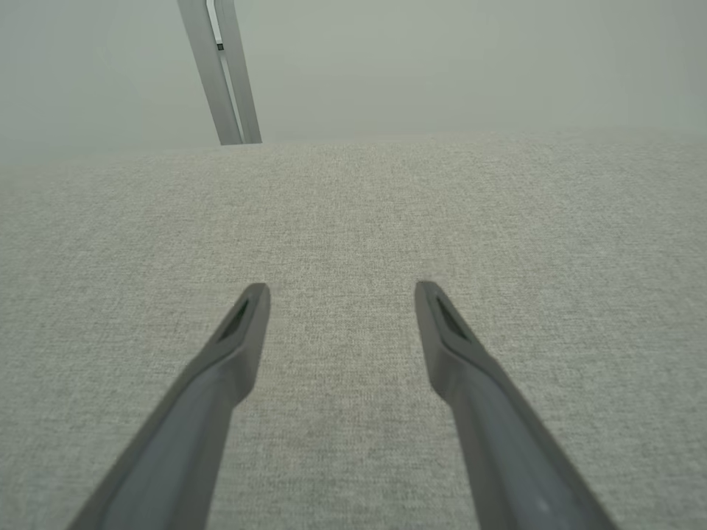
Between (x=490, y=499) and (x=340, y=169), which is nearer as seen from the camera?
(x=490, y=499)

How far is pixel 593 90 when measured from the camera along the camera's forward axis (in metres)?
0.593

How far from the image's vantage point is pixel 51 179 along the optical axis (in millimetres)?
293

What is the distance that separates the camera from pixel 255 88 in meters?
0.581

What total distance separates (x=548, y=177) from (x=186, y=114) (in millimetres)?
577

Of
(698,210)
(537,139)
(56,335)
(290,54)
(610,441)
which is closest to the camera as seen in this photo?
(610,441)

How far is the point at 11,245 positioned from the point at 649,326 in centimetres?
36.1

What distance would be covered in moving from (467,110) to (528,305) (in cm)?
52.7

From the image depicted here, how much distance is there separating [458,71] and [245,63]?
33.3 centimetres

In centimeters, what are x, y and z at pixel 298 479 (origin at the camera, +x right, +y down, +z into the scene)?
(-1.9, 7.3, 12.2)

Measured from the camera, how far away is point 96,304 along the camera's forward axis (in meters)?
0.178

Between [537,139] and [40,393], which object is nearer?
[40,393]

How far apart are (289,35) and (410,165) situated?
0.392 meters

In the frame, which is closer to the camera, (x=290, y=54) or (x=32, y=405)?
(x=32, y=405)

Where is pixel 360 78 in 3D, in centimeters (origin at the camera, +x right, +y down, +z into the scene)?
(1.1, -29.6, 57.3)

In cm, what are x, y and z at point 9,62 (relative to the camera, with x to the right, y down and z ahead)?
(-56.3, -33.2, 53.1)

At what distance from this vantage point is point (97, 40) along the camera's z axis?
0.520 m

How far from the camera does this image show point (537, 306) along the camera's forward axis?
0.570 feet

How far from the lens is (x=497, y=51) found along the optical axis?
553mm

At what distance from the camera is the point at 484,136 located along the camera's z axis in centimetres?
32.0

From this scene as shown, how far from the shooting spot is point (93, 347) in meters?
0.158

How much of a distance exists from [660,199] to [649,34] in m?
0.485

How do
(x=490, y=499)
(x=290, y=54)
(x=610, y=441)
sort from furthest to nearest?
(x=290, y=54)
(x=610, y=441)
(x=490, y=499)
